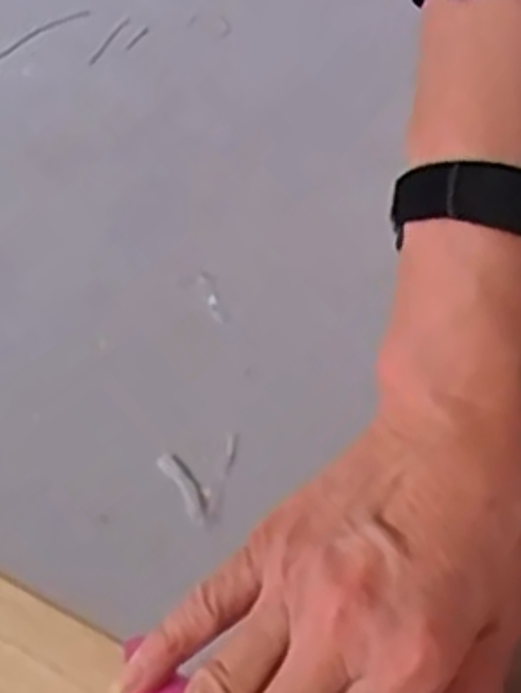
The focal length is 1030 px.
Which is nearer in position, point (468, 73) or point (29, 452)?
point (468, 73)

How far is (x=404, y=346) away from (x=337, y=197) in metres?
0.702

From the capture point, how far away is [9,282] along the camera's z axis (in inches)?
41.12

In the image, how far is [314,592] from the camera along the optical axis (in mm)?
341

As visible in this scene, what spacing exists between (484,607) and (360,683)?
4.6cm

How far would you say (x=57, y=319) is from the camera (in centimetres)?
103.2

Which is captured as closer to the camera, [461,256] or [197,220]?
[461,256]

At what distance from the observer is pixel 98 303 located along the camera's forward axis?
103.5 cm

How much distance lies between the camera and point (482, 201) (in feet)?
1.141

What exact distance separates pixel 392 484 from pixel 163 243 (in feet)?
2.436

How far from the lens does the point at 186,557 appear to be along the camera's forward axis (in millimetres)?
929

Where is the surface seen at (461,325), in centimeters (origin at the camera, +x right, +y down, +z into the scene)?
(6.9, -0.7, 35.2)

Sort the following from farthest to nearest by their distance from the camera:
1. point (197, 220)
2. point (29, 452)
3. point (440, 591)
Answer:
point (197, 220)
point (29, 452)
point (440, 591)

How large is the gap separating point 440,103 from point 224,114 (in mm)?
769

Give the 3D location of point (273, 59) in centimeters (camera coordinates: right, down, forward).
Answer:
(1.4, -33.0, 115.5)

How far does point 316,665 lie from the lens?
33.6cm

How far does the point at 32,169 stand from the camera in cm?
107.3

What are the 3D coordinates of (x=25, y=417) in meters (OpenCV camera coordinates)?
(-0.214, 0.062, 0.985)

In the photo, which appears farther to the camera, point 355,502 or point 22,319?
point 22,319

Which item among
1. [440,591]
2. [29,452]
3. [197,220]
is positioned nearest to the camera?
[440,591]

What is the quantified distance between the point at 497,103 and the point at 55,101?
83.2 cm

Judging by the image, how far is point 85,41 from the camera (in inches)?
44.73

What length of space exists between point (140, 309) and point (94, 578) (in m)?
0.255
